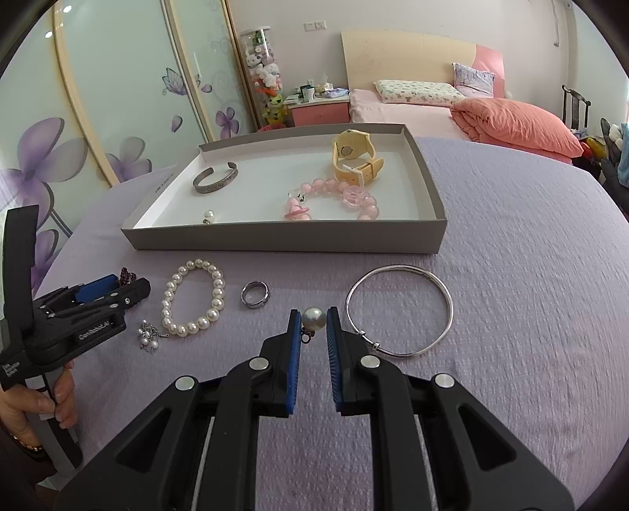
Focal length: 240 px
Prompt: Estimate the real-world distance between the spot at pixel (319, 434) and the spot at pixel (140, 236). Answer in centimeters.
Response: Approx. 25 centimetres

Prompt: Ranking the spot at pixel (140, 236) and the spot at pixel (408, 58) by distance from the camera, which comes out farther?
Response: The spot at pixel (408, 58)

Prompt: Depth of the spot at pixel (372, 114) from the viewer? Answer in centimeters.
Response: Approx. 124 centimetres

